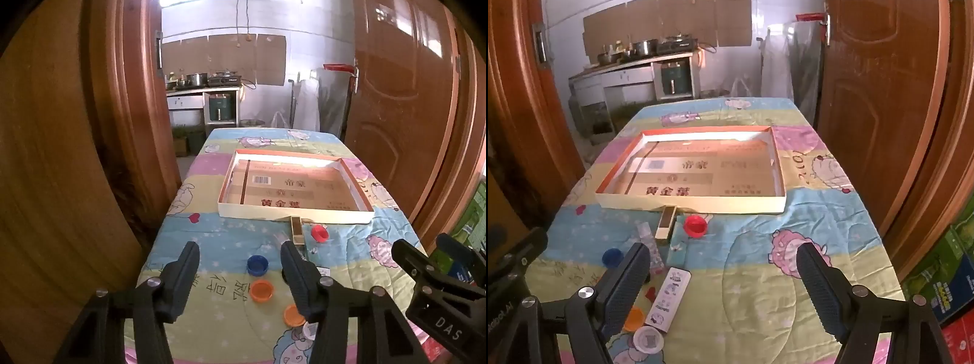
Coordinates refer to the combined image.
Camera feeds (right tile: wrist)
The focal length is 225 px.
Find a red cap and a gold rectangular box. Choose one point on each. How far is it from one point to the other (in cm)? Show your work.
Red cap: at (695, 226), depth ≈ 29.2 cm
Gold rectangular box: at (666, 222), depth ≈ 29.4 cm
Gap across the image ≈ 4.0 cm
Depth gap = 29.4 - 29.2 = 0.2 cm
Straight-line distance = √(gap across the image² + depth gap²) = √(4.0² + 0.2²) = 4.0 cm
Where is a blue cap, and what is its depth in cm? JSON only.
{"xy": [612, 257], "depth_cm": 25.8}
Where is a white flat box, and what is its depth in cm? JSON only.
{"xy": [669, 298], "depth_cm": 21.4}
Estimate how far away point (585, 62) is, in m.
1.89
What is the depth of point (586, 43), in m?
1.76
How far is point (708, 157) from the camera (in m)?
0.43
